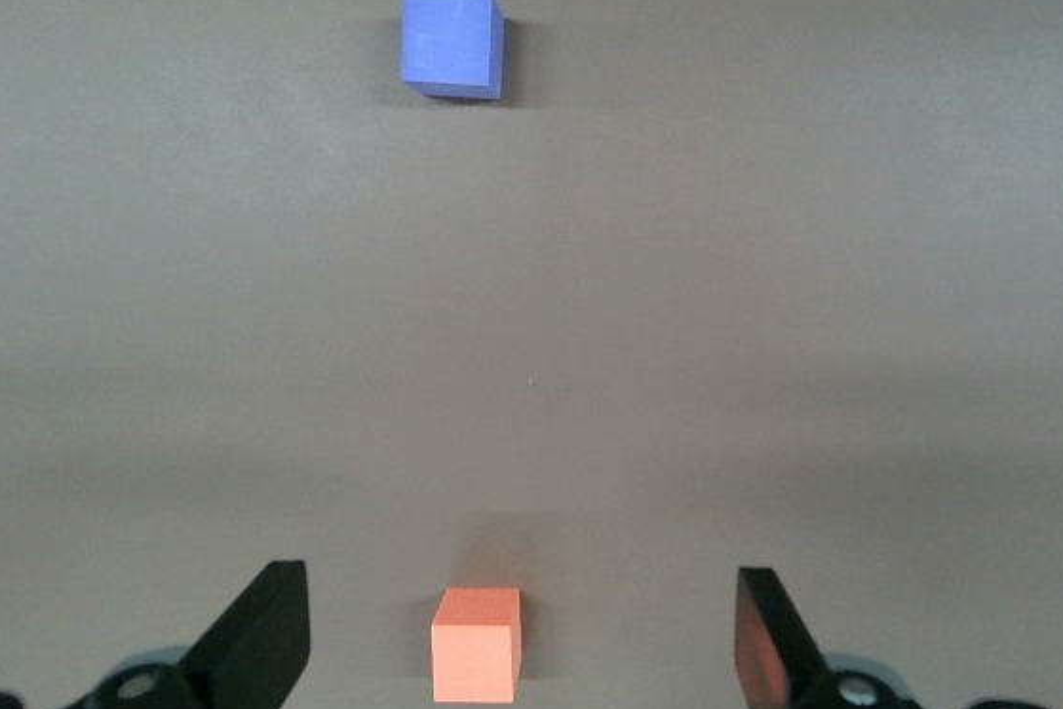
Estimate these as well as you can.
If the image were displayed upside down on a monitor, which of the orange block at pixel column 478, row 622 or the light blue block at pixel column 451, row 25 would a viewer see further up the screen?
the orange block
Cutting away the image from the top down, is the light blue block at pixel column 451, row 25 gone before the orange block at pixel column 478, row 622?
yes
